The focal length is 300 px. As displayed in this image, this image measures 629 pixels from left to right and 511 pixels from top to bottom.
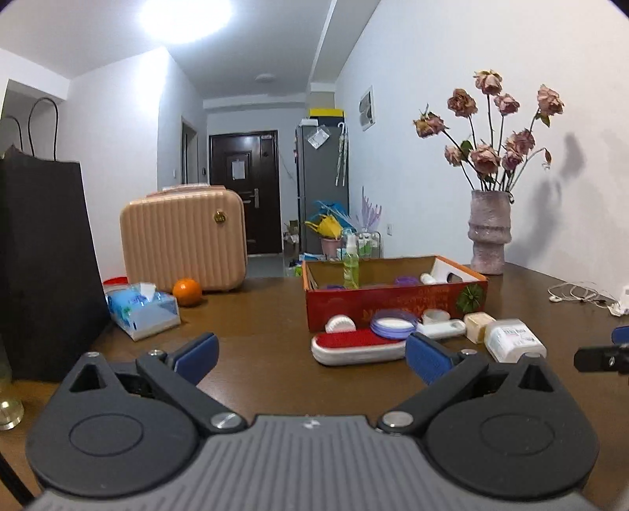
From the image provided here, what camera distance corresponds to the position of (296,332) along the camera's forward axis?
0.467 m

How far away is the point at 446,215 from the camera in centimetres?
134.3

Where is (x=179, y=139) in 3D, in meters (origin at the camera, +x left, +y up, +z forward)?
(1.637, 1.497, 3.119)

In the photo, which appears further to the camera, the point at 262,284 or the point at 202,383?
the point at 262,284

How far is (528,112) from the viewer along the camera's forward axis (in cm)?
67.5

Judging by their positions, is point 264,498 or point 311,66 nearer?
point 264,498

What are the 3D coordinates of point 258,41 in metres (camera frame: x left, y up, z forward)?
(0.592, 2.403, 2.512)

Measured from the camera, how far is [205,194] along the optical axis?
61.6 cm

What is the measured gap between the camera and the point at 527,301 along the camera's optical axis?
0.520m

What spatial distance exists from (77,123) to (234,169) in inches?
111.33

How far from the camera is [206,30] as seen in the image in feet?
6.873

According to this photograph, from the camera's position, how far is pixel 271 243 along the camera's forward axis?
504.2cm

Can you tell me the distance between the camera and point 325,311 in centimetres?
45.6

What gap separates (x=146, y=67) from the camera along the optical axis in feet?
7.279

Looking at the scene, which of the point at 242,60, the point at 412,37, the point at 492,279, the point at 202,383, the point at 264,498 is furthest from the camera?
the point at 242,60

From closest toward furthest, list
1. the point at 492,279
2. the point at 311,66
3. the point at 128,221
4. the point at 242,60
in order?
the point at 128,221, the point at 492,279, the point at 242,60, the point at 311,66

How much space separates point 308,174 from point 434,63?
6.944 feet

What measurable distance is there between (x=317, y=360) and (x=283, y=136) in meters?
4.898

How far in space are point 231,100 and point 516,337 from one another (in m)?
5.008

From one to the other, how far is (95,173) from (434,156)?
3090 millimetres

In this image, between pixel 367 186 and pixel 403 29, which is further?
pixel 367 186

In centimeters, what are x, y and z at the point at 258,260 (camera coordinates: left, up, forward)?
(85.2, 2.2, 461.3)

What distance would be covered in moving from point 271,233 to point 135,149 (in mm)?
2905
